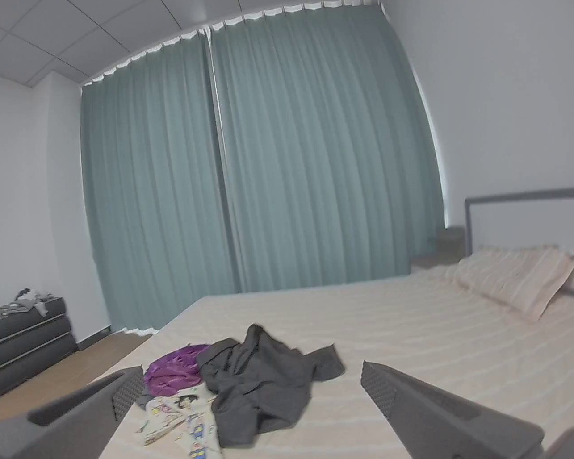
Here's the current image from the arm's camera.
### The spot at pixel (x=192, y=391) is how far from the camera?
Roughly 45cm from the viewpoint.

### Estimate the true distance between the spot at pixel (x=237, y=385) and the spot at pixel (x=235, y=210).
~147cm

### The spot at pixel (x=235, y=210) or the spot at pixel (x=237, y=385), farther from camera?
Farther: the spot at pixel (x=235, y=210)

### Tell me the distance between the spot at pixel (x=250, y=284) and the spot at pixel (x=373, y=184).
About 124cm, straight-line.

### The spot at pixel (x=269, y=293) or the spot at pixel (x=373, y=184): which one is nearer the camera?
The spot at pixel (x=269, y=293), it seems.

